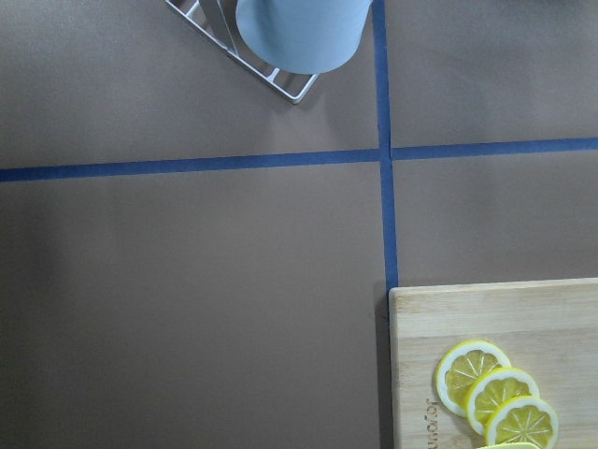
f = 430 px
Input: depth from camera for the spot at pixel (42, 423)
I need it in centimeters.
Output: The camera is separated from the spot at pixel (42, 423) by 34.2 centimeters.
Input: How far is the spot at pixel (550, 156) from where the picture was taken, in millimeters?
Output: The spot at pixel (550, 156) has a depth from the camera of 345 millimeters.
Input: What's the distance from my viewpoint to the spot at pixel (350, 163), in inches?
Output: Relative to the camera, the spot at pixel (350, 163) sits at a depth of 13.5 inches.
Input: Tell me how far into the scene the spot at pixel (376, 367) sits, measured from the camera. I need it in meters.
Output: Seen from the camera, the spot at pixel (376, 367) lies at a depth of 0.345 meters.
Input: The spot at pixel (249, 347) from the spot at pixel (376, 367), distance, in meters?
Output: The segment joining the spot at pixel (249, 347) and the spot at pixel (376, 367) has a length of 0.102 meters.
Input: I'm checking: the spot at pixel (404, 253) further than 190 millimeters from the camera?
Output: Yes.
